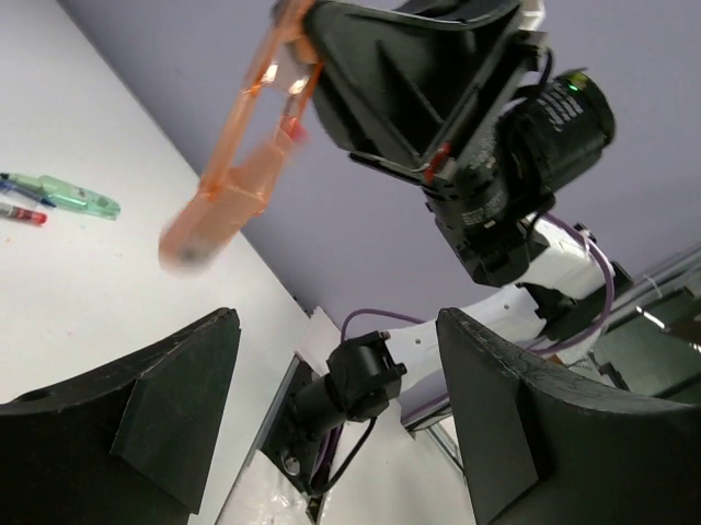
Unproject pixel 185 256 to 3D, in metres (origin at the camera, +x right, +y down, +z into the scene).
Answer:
(-0.063, -0.005, 0.160)

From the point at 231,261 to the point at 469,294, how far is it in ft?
1.383

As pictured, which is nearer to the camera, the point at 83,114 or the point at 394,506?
the point at 83,114

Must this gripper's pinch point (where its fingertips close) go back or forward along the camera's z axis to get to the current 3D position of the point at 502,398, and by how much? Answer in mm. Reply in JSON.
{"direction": "back", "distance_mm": 63}

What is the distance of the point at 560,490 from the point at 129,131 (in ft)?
2.241

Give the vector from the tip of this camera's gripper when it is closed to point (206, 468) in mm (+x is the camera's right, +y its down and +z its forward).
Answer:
(-35, 40, -31)

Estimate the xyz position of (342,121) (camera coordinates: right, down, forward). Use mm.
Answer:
(-5, -67, 195)

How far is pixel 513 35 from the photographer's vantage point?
20.5 centimetres

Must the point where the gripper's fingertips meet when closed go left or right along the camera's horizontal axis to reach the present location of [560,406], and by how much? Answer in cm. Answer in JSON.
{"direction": "right", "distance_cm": 3.7}

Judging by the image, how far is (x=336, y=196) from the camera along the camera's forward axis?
754 mm

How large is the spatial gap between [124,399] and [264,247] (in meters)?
0.729

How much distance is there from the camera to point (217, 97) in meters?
0.727

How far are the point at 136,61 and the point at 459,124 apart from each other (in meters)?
0.728

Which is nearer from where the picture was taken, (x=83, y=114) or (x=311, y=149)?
(x=83, y=114)

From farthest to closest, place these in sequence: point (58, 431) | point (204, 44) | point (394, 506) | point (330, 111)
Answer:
1. point (204, 44)
2. point (394, 506)
3. point (330, 111)
4. point (58, 431)

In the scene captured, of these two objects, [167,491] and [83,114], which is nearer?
[167,491]

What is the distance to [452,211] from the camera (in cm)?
28.1

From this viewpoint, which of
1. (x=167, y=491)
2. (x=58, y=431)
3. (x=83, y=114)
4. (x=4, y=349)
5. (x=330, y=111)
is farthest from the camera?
(x=83, y=114)

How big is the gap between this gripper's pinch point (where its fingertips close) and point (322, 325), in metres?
0.634

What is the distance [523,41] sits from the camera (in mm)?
206

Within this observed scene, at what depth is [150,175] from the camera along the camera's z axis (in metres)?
0.585

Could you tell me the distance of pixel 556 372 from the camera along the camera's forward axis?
87 millimetres

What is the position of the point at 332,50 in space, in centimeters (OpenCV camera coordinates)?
(-0.8, -7.8, 15.3)

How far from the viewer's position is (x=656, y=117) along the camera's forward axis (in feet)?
2.185

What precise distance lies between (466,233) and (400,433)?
1.959ft

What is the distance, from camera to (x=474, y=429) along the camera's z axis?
10.6 cm

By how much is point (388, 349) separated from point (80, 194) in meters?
0.364
